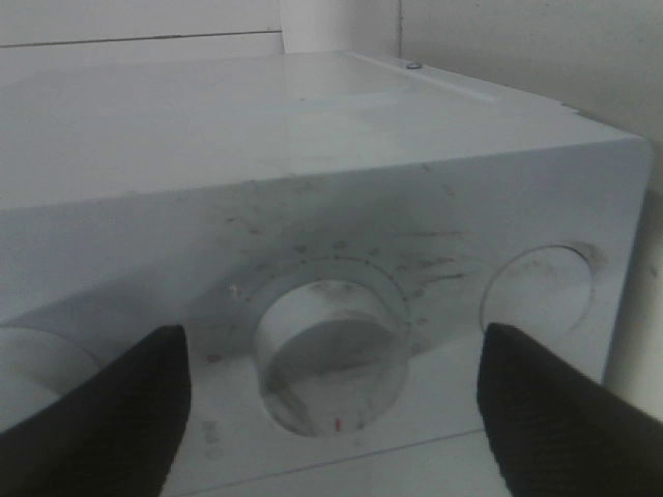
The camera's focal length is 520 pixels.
Query: Depth estimate for the surface at column 86, row 271, please. Give it in centimetres. Number only.
Result: 11.6
Query: Does the surface at column 452, row 260 or the surface at column 4, row 401 sit farther from the camera?
Result: surface at column 452, row 260
Query: How far into the scene is the surface at column 2, row 320, counting from the camera (centimetres)? Number only.
Result: 11.6
Query: depth from camera for the surface at column 329, row 370
Give it in centimetres. Number only.
Result: 12.2
Query: Q: distance between the surface at column 452, row 260 and the surface at column 86, row 271 (centimetres)? Number only.
Result: 8.9
Query: Estimate the true distance between the surface at column 2, row 320 and the surface at column 367, row 72. Give it in centimetres. Number only.
Result: 20.9
Query: The surface at column 4, row 401 to the surface at column 329, row 370, how far (centimetres)? Number only.
Result: 6.8
Query: So how far away from us is the surface at column 317, row 214 in this picture (centimetres)? Number only.
Result: 12.3
